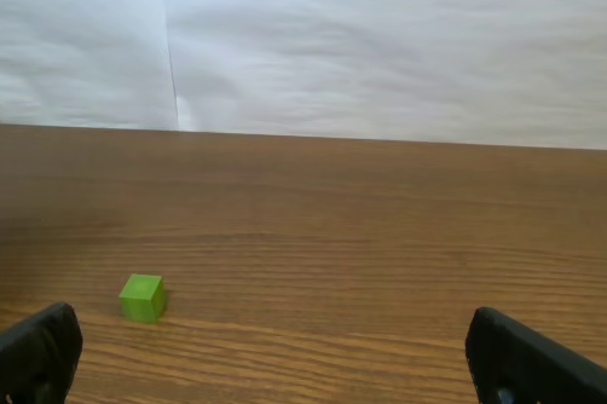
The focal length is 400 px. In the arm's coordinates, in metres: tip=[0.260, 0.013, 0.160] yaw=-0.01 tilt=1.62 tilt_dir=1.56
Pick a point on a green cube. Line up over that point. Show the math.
Green cube: pixel (144, 298)
Going straight down, the gripper lands: below the picture
Offset right in the picture ≈ -0.110 m
Offset up in the picture ≈ 0.147 m
Picture right, in the arm's axes = (cos(yaw), sin(yaw)) = (cos(-0.01), sin(-0.01)) = (1.000, -0.010)
Picture up, in the arm's axes = (-sin(yaw), cos(yaw)) = (0.010, 1.000)
Move = offset right · picture right + offset up · picture up = -0.110 · (1.000, -0.010) + 0.147 · (0.010, 1.000) = (-0.109, 0.148) m
New position = tip + move = (0.260, 0.013) + (-0.109, 0.148) = (0.151, 0.161) m
Distance to move = √((-0.109)² + 0.148²) = 0.184 m
Lined up before moving (within 0.02 m)? 0.184 ≥ 0.02, so no
